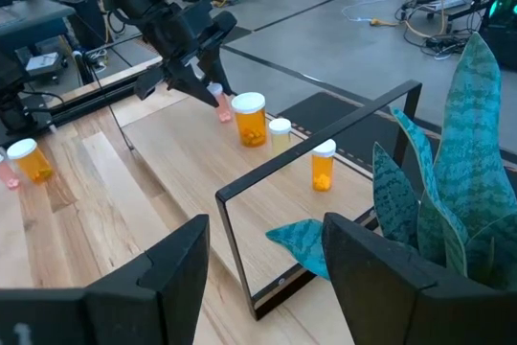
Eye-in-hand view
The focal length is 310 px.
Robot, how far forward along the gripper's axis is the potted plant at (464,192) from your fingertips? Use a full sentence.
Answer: Moving straight along its axis, the tool tip reaches the level of the potted plant at (464,192) after 9.0 centimeters.
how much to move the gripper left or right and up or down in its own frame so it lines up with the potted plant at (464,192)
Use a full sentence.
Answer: Aligning the claw with the potted plant at (464,192) in the gripper's own frame takes 13.8 centimeters to the right and 2.7 centimeters down.
